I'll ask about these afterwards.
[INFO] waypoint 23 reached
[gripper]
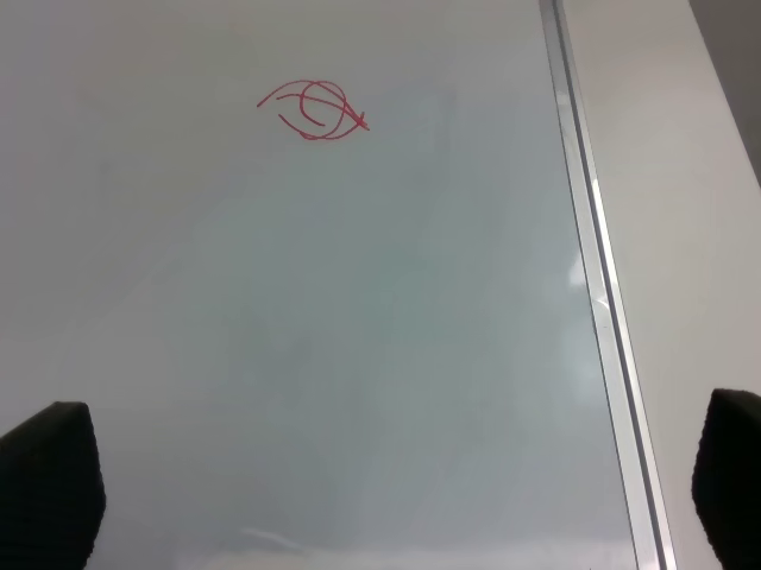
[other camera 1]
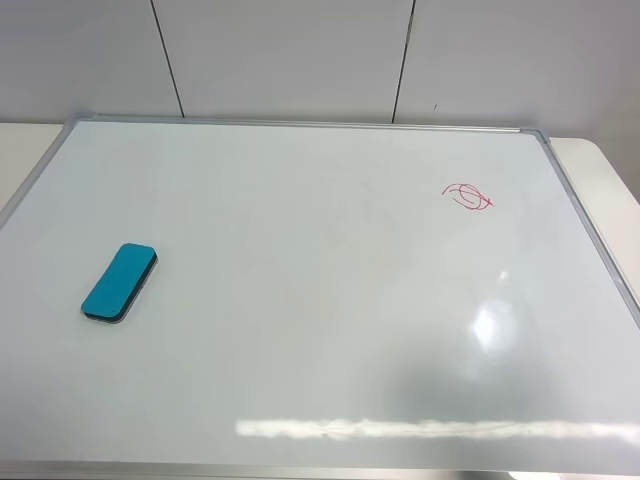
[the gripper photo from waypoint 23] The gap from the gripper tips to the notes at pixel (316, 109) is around 41.4cm.
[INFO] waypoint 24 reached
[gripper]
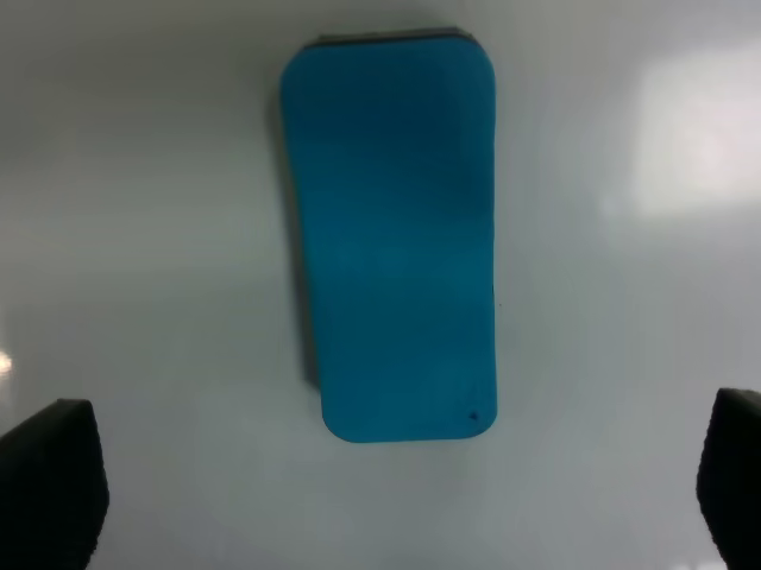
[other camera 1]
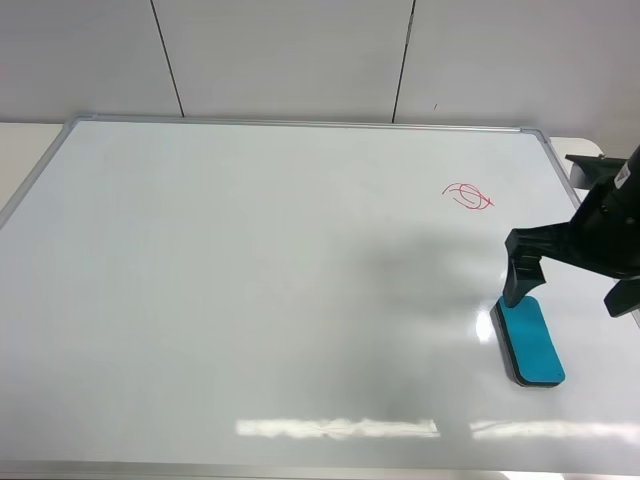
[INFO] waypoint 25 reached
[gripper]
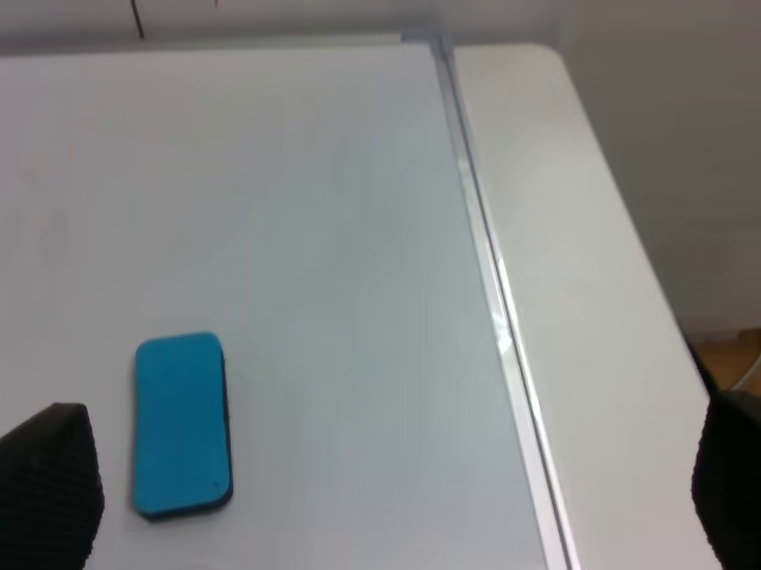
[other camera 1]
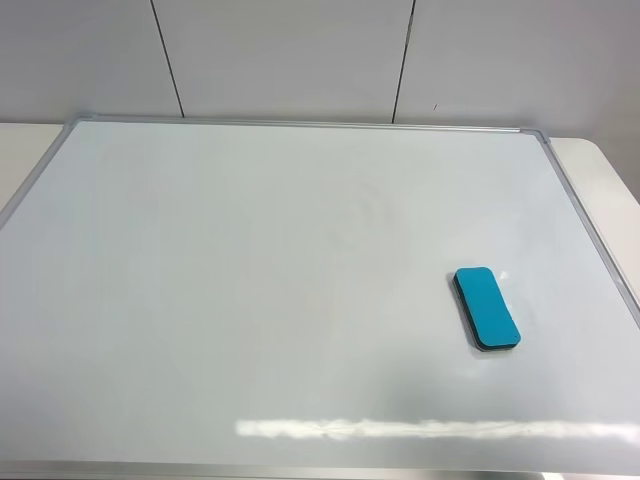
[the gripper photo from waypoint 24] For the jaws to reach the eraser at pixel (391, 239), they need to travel 0.1cm to the left, 1.5cm up and 7.8cm forward.
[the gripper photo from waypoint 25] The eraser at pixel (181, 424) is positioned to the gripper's left.
